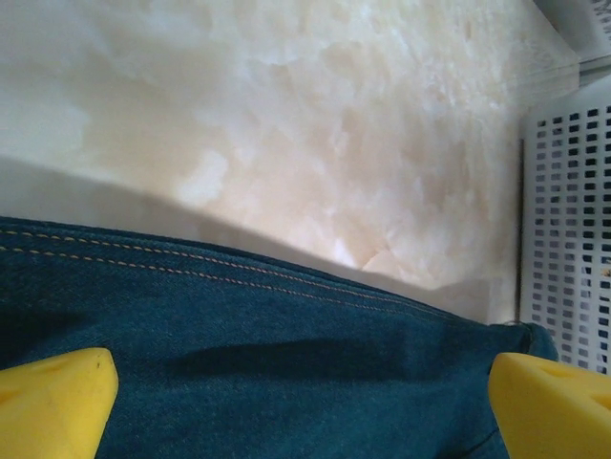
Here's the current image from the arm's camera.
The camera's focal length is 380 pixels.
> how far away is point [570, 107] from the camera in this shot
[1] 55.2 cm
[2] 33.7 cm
2
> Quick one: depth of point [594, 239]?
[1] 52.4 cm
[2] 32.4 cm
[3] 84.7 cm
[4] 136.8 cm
2
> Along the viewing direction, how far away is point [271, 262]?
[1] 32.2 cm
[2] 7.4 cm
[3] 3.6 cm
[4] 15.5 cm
4
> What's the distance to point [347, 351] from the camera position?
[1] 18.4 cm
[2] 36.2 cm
1
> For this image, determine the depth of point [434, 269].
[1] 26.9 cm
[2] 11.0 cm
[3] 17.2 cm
1
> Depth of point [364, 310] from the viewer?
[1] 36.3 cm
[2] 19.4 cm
2
